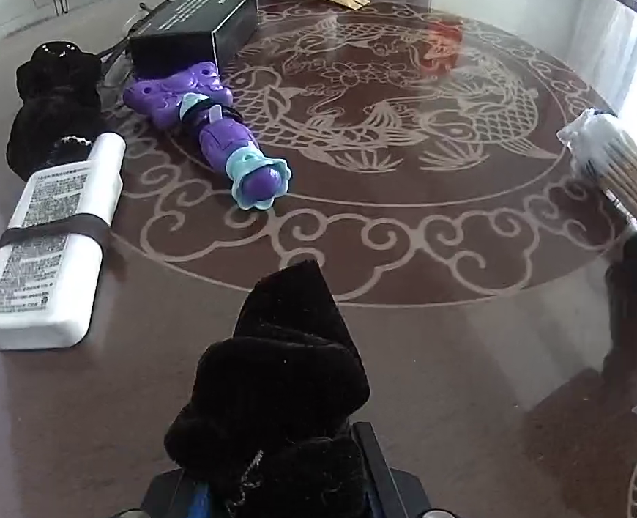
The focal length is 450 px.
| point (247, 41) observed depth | 30.8 cm. |
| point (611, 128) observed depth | 17.9 cm. |
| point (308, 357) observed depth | 9.7 cm. |
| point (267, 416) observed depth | 9.3 cm. |
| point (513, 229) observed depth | 18.4 cm. |
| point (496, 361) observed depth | 14.4 cm. |
